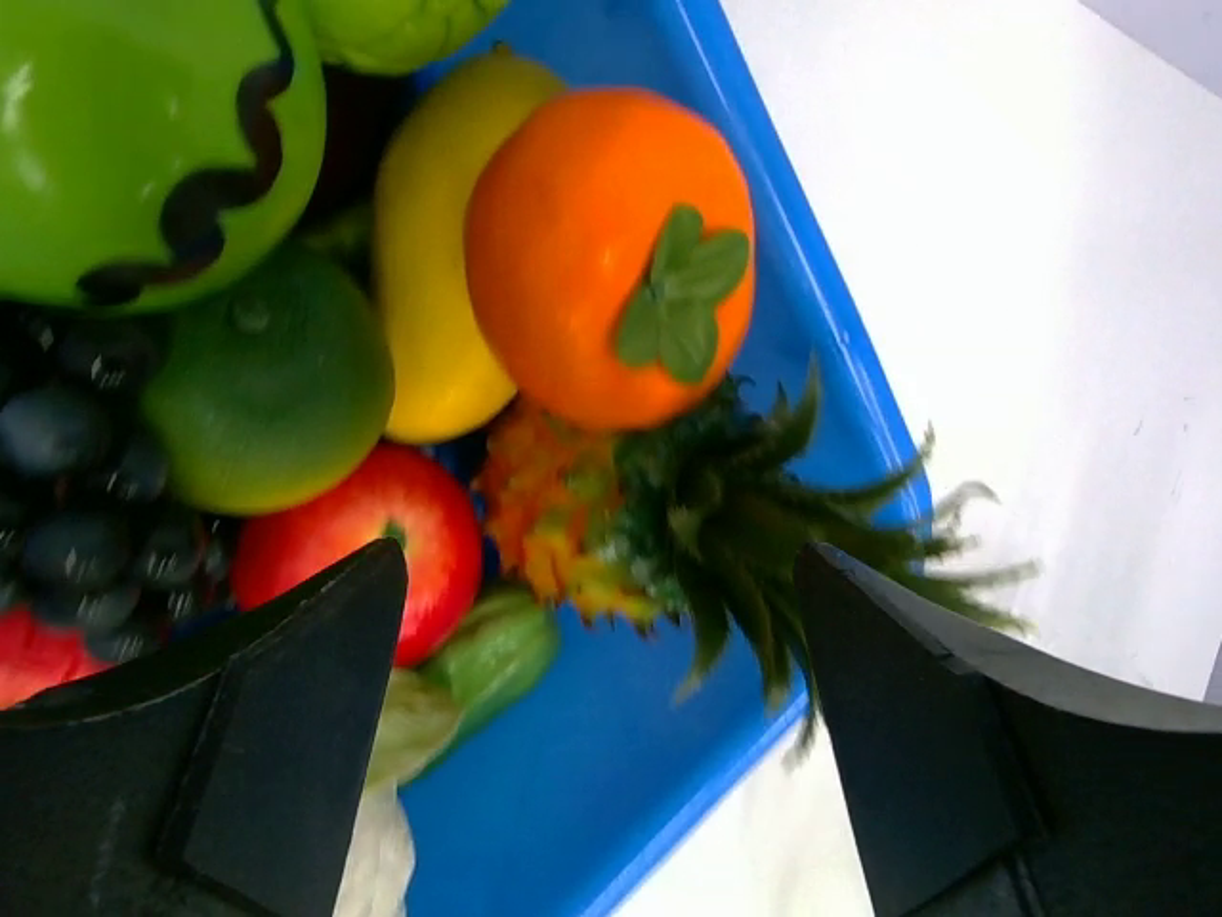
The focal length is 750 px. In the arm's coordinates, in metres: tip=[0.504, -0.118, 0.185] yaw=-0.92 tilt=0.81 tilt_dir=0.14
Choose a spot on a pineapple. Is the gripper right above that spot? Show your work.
Pineapple: pixel (680, 524)
Going straight down, the gripper lands at: (448, 465)
Error right in the picture ≈ 0.032 m
Error up in the picture ≈ -0.001 m
Picture right, in the arm's axes = (cos(yaw), sin(yaw)) = (cos(-0.92), sin(-0.92)) = (0.606, -0.796)
Picture up, in the arm's axes = (-sin(yaw), cos(yaw)) = (0.796, 0.606)
Move = error right × picture right + error up × picture up = 0.032 × (0.606, -0.796) + (-0.001) × (0.796, 0.606) = (0.019, -0.026) m
Goal = tip + move = (0.504, -0.118) + (0.019, -0.026) = (0.523, -0.144) m
Distance to move = √(0.019² + (-0.026)²) = 0.032 m
Lined up (within 0.02 m)? 0.032 ≥ 0.02, so no
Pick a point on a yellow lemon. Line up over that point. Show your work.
Yellow lemon: pixel (451, 386)
Going straight down, the gripper lands at: (448, 465)
Error right in the picture ≈ -0.003 m
Error up in the picture ≈ 0.027 m
Picture right, in the arm's axes = (cos(yaw), sin(yaw)) = (cos(-0.92), sin(-0.92)) = (0.606, -0.796)
Picture up, in the arm's axes = (-sin(yaw), cos(yaw)) = (0.796, 0.606)
Move = error right × picture right + error up × picture up = -0.003 × (0.606, -0.796) + 0.027 × (0.796, 0.606) = (0.020, 0.019) m
Goal = tip + move = (0.504, -0.118) + (0.020, 0.019) = (0.524, -0.099) m
Distance to move = √(0.020² + 0.019²) = 0.028 m
Lined up already (within 0.02 m)? 0.028 ≥ 0.02, so no
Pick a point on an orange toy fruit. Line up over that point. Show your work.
Orange toy fruit: pixel (608, 214)
Going straight down, the gripper lands at: (448, 465)
Error right in the picture ≈ 0.011 m
Error up in the picture ≈ 0.070 m
Picture right, in the arm's axes = (cos(yaw), sin(yaw)) = (cos(-0.92), sin(-0.92)) = (0.606, -0.796)
Picture up, in the arm's axes = (-sin(yaw), cos(yaw)) = (0.796, 0.606)
Move = error right × picture right + error up × picture up = 0.011 × (0.606, -0.796) + 0.070 × (0.796, 0.606) = (0.062, 0.034) m
Goal = tip + move = (0.504, -0.118) + (0.062, 0.034) = (0.566, -0.084) m
Distance to move = √(0.062² + 0.034²) = 0.071 m
Lined up already (within 0.02 m)? 0.071 ≥ 0.02, so no
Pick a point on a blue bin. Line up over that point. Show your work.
Blue bin: pixel (566, 801)
Going straight down, the gripper lands at: (448, 465)
Error right in the picture ≈ 0.027 m
Error up in the picture ≈ -0.111 m
Picture right, in the arm's axes = (cos(yaw), sin(yaw)) = (cos(-0.92), sin(-0.92)) = (0.606, -0.796)
Picture up, in the arm's axes = (-sin(yaw), cos(yaw)) = (0.796, 0.606)
Move = error right × picture right + error up × picture up = 0.027 × (0.606, -0.796) + (-0.111) × (0.796, 0.606) = (-0.072, -0.089) m
Goal = tip + move = (0.504, -0.118) + (-0.072, -0.089) = (0.432, -0.207) m
Distance to move = √((-0.072)² + (-0.089)²) = 0.114 m
Lined up already (within 0.02 m)? 0.114 ≥ 0.02, so no
